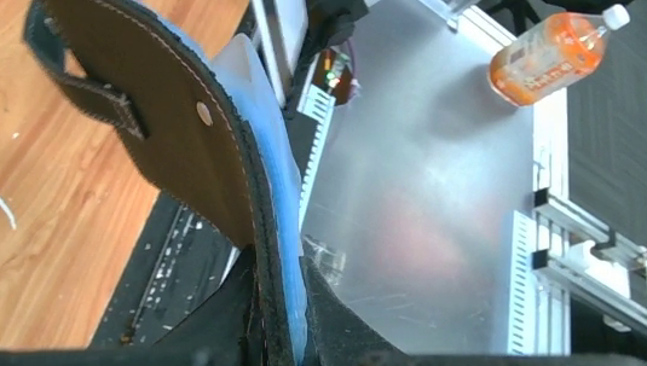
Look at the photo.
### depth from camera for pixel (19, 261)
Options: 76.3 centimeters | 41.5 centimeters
41.5 centimeters

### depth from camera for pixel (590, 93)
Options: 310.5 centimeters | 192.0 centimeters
310.5 centimeters

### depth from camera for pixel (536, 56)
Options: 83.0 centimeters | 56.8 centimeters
83.0 centimeters

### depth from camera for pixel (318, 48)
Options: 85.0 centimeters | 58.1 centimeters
58.1 centimeters

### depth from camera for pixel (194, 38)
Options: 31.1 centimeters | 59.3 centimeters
59.3 centimeters

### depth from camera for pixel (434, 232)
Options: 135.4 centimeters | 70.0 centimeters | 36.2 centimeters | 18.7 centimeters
70.0 centimeters

